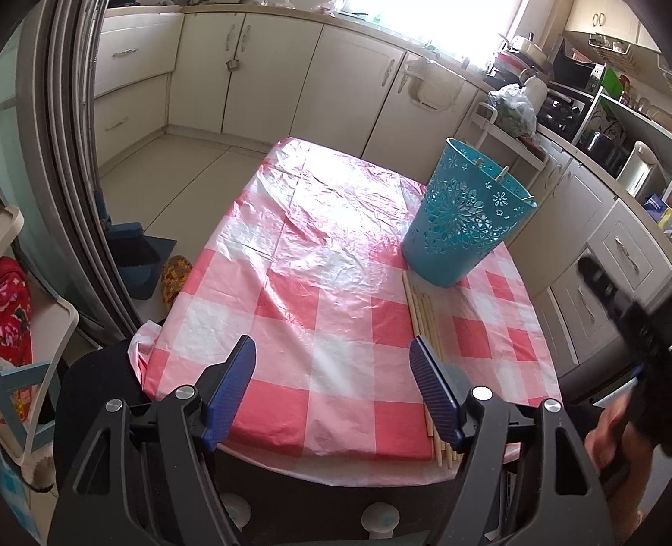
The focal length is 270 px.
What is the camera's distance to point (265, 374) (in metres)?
0.19

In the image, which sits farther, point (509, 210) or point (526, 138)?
point (526, 138)

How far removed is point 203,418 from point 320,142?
1320mm

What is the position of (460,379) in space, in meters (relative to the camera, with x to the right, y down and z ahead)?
(0.045, 0.038, 0.082)

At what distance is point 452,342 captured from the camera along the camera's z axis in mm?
274

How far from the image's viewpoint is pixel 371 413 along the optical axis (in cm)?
19.2

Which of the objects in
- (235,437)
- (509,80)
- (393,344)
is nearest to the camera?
(235,437)

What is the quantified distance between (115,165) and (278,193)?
1178 mm

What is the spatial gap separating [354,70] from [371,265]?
41.66 inches

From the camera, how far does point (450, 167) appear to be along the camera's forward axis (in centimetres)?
25.0

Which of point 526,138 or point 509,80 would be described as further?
point 509,80

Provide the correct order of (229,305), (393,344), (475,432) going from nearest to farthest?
(475,432) < (229,305) < (393,344)

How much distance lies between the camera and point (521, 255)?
96.7 centimetres

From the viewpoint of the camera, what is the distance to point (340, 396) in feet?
0.64

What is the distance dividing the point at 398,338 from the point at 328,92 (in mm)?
1158

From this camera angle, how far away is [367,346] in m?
0.24

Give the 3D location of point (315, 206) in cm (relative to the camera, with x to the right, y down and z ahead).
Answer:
(-2.8, -9.1, 35.5)

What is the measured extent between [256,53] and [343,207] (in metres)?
1.09

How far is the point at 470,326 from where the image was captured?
301 millimetres

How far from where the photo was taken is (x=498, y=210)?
0.754 ft

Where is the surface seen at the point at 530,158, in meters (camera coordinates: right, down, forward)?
(0.827, -0.481, 0.821)

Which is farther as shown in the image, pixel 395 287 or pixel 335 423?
pixel 395 287

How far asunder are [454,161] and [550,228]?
94.8cm
